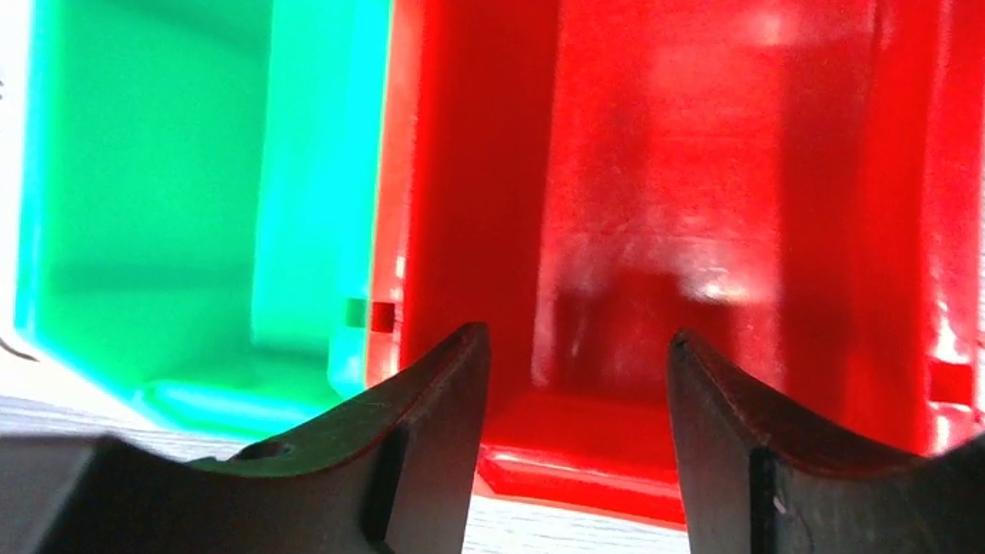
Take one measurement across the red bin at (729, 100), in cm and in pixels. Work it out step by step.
Physical size ≈ 12.3 cm
Edges: (379, 190), (978, 231)
Apparent size = √((978 - 379)² + (231 - 190)²) = 600 px
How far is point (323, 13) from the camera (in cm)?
23.6
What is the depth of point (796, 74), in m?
0.184
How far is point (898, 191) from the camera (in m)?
0.139
